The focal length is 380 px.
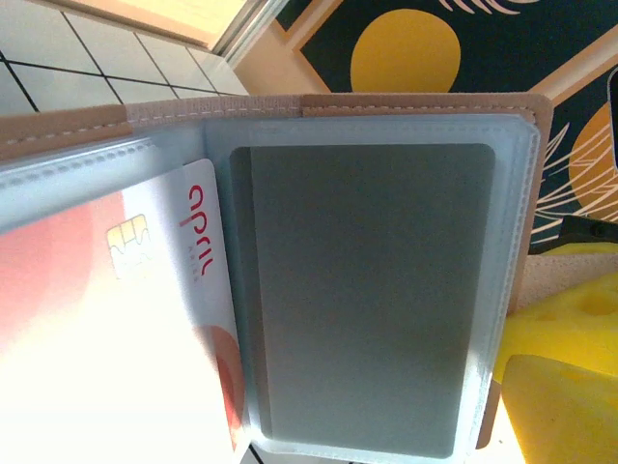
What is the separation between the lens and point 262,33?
2.329 feet

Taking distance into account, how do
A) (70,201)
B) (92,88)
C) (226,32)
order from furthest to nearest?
(226,32)
(92,88)
(70,201)

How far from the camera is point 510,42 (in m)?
0.549

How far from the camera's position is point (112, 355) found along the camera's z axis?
81mm

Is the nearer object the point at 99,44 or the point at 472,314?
the point at 472,314

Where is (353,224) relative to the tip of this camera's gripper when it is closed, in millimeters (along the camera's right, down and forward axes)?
(10, -37, 2)

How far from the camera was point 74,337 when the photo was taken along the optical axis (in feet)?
0.232

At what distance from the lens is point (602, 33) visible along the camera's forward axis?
50.2cm

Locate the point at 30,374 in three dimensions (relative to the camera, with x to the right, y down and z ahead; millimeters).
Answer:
(-47, 24, 64)

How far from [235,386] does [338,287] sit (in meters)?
0.064

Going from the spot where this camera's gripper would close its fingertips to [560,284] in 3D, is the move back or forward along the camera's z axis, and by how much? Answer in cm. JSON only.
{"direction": "forward", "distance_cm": 1.8}

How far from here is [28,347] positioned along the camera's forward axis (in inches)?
2.47

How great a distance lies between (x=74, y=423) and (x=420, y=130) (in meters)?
0.093

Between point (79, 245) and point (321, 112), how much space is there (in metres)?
0.057

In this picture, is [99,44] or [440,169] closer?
[440,169]

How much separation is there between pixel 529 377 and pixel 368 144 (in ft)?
0.206

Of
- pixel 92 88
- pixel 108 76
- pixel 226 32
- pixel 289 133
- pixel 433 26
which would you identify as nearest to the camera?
pixel 289 133

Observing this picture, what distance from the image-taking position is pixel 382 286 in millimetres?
101

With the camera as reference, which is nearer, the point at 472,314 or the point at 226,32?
the point at 472,314

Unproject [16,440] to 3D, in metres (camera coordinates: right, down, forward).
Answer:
(-0.047, 0.033, 0.061)

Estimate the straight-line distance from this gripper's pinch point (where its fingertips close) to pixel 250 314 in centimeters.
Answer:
3.6

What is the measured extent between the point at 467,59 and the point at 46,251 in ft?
2.124

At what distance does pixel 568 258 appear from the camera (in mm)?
120

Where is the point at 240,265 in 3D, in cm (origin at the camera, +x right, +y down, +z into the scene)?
(-2.0, 0.9, 11.5)

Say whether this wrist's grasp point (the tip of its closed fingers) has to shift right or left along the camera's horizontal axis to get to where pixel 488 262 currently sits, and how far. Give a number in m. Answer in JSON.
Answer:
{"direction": "right", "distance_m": 0.043}

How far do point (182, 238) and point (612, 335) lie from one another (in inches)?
4.23

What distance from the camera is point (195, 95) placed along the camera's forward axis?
1.830 feet
